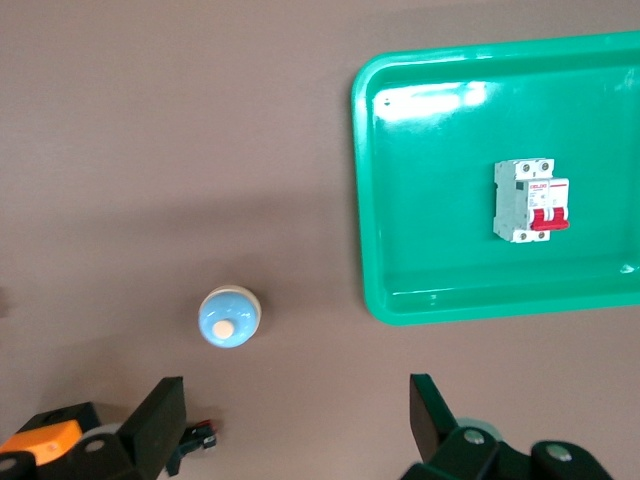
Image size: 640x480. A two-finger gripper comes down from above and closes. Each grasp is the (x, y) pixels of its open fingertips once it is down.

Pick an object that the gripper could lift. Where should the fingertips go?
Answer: [[521, 248], [544, 154]]

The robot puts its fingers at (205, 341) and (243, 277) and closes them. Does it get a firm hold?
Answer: Yes

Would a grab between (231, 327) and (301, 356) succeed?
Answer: No

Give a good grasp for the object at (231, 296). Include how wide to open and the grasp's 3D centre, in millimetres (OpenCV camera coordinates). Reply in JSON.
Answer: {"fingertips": [[195, 296], [265, 329]], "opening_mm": 83, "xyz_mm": [-97, 77, 412]}

